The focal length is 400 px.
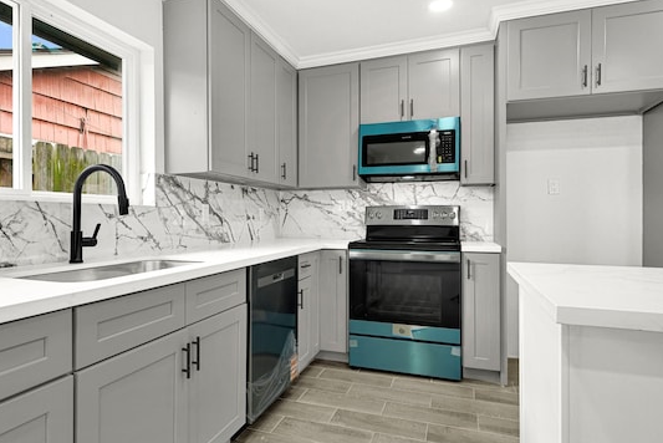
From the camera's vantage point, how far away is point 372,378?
9.22ft

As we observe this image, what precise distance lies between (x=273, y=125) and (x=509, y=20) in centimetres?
177

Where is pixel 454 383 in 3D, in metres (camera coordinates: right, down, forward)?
(0.83, 1.10, 2.77)

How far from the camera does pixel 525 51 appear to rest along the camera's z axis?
2736 millimetres

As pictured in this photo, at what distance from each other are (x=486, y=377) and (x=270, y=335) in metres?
1.61

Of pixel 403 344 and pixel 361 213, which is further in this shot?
pixel 361 213

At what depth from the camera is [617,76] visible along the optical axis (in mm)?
2607

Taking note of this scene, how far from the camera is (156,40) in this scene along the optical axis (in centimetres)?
222

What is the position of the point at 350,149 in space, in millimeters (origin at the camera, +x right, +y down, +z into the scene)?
(150, -597, 3350)

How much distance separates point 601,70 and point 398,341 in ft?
7.24

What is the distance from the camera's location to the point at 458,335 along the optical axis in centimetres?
279

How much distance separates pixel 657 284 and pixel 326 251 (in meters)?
2.13

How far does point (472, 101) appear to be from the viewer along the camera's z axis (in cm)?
304

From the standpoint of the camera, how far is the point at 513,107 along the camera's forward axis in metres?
2.94

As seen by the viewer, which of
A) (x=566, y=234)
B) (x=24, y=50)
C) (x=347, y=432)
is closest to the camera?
(x=24, y=50)

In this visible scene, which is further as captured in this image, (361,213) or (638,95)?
(361,213)

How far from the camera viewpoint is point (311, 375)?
9.33 feet

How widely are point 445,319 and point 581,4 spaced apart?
2.21 meters

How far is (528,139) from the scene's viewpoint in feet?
10.7

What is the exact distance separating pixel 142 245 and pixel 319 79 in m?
2.08

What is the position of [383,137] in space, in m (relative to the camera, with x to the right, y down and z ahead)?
(0.41, -0.66, 3.18)

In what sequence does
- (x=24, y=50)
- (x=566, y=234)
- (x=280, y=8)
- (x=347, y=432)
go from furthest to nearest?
(x=566, y=234) → (x=280, y=8) → (x=347, y=432) → (x=24, y=50)
